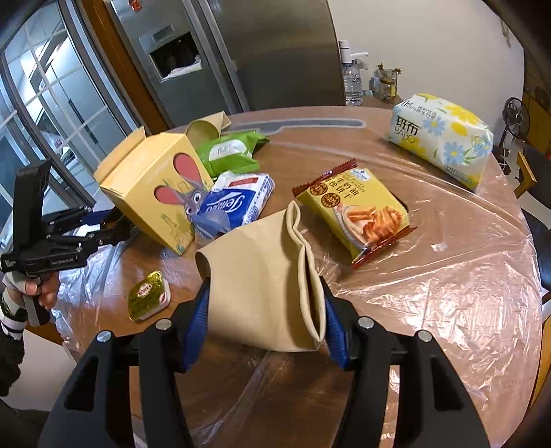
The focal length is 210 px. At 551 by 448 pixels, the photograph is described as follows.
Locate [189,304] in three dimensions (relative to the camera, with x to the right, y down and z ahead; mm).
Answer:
(-35, 33, 90)

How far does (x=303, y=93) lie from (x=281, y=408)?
3.168ft

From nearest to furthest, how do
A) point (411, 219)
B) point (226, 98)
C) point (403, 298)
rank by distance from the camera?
point (403, 298) < point (411, 219) < point (226, 98)

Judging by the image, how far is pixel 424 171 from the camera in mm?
167

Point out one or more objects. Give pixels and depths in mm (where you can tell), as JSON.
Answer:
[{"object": "flowered tissue pack", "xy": [441, 138]}, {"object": "rabbit-printed yellow carton", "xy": [155, 186], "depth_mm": 145}, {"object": "yellow biscuit packet", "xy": [355, 203], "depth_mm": 137}, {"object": "gold foil packet", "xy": [148, 296], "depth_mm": 155}, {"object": "green wipes pack", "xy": [231, 152], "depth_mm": 199}, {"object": "blue-and-white tissue pack", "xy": [234, 203], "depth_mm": 167}]

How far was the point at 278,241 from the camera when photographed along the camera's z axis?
12.4cm

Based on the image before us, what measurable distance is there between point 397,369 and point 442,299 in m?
0.058

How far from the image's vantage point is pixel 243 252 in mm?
117

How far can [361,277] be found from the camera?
0.134 meters

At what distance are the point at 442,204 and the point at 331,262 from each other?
123 millimetres

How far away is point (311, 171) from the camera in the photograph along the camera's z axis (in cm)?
20.7

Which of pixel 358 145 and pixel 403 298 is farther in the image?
pixel 358 145

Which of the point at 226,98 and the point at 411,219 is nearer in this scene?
the point at 411,219

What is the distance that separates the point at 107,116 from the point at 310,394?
126.5cm

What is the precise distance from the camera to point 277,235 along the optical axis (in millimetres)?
128

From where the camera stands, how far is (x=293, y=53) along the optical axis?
0.598 m

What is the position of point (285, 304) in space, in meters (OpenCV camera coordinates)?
(0.010, 0.035, 0.100)

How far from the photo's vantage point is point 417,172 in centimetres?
16.9
